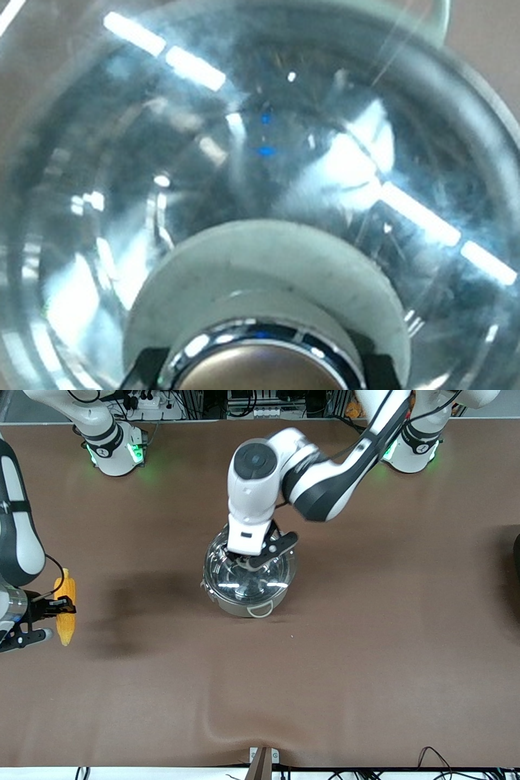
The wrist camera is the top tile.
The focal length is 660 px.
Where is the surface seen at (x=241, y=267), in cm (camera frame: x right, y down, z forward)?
(-0.4, 1.7, 16.3)

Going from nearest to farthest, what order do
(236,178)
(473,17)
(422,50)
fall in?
1. (422,50)
2. (236,178)
3. (473,17)

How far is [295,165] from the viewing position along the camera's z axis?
0.237 metres

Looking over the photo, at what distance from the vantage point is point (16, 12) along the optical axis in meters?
0.207

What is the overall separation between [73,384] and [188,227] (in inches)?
2.60

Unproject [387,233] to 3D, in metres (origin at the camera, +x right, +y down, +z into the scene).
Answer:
(0.047, 0.014, 0.238)

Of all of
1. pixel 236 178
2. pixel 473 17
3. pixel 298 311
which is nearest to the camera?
pixel 298 311

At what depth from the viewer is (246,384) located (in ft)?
0.445

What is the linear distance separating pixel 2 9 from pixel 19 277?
0.089 m

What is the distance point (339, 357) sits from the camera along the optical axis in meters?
0.137

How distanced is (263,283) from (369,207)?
0.087 meters

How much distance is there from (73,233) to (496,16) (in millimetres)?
272

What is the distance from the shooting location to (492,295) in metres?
0.227

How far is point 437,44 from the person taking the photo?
21.8cm

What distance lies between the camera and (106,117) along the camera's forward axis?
228 mm

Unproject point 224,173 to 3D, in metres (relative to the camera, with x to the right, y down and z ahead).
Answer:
(-0.012, -0.008, 0.238)

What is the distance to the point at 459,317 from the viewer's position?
23.1 cm

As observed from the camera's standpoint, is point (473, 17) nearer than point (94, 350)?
No

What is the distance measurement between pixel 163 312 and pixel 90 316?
0.280 feet

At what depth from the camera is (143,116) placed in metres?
0.229

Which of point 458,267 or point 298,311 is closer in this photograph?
point 298,311

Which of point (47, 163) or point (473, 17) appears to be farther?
point (473, 17)

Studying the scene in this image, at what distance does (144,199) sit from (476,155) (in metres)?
0.117
